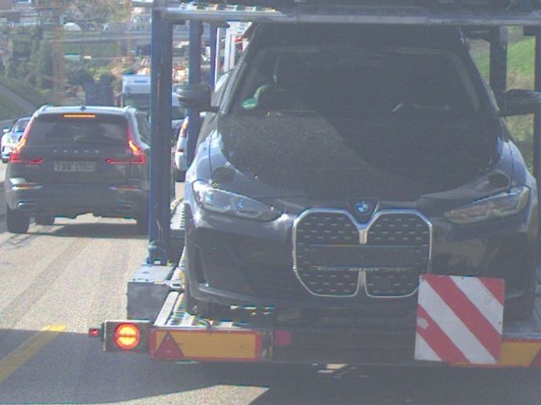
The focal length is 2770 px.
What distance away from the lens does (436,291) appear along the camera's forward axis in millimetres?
13133

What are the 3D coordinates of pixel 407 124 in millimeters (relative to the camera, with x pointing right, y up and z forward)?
(690, 388, 13960)

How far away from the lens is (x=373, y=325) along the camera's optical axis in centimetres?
1521

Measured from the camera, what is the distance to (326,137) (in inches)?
622

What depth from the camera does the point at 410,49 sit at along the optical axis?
1536 cm

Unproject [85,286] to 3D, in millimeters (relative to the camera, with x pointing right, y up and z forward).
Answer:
(-1613, -728, 24182)

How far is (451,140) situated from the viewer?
46.2 feet

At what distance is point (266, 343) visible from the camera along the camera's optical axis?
1375cm

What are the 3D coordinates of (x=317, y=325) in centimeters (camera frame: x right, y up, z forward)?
(26, -67, 1528)

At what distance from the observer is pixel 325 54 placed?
51.1 ft

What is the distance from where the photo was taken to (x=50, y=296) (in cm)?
2294

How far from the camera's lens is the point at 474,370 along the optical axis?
13512 mm
